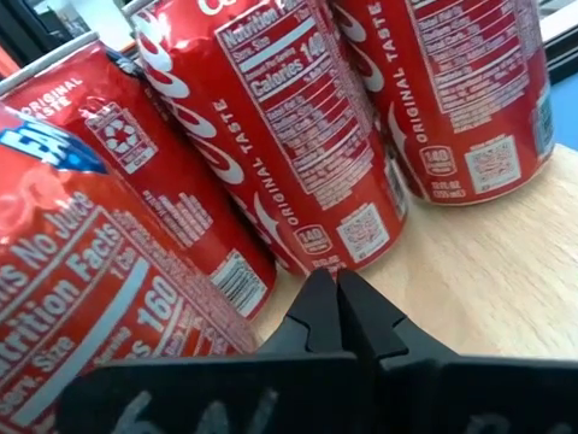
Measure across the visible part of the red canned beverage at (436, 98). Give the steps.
Real size: about 6.0 cm
Edges: (374, 104), (548, 90)
Size in pixels = sqrt((548 - 374)^2 + (104 - 90)^2) = 175 px
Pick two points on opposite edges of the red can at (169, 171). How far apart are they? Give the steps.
Real size: about 10.8 cm
Edges: (41, 58), (273, 264)
Size in pixels = sqrt((273 - 41)^2 + (264 - 58)^2) = 310 px
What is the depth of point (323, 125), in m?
0.124
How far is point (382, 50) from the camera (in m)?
0.125
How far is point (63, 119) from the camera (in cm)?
10.7
